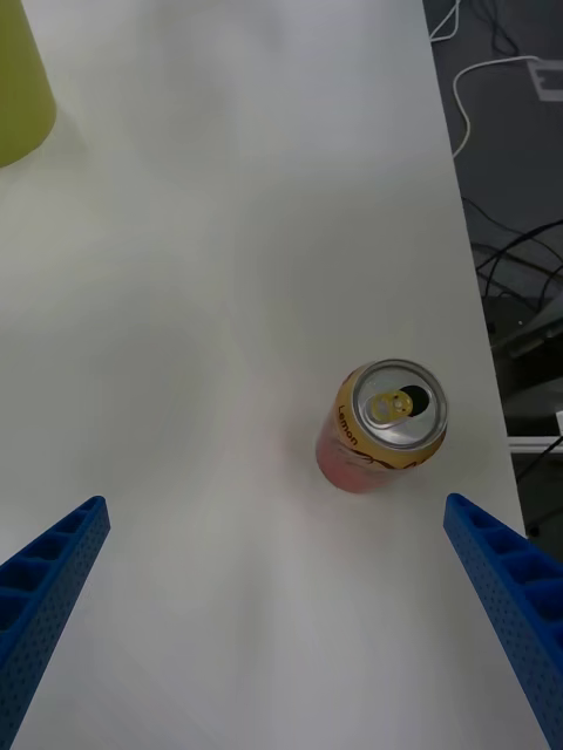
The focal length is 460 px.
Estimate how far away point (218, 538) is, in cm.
34.4
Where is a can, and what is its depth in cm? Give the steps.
Location: (378, 423)
Opposite edges: (350, 375), (404, 469)
Apparent span = sqrt((404 - 350)**2 + (469 - 375)**2) = 108 px
True span ~ 6.1 cm
Distance from the camera = focal length * true span / apparent span = 460 * 6.1 / 108 = 26.0 cm
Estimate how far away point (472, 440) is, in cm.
38.1
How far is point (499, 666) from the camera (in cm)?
31.8
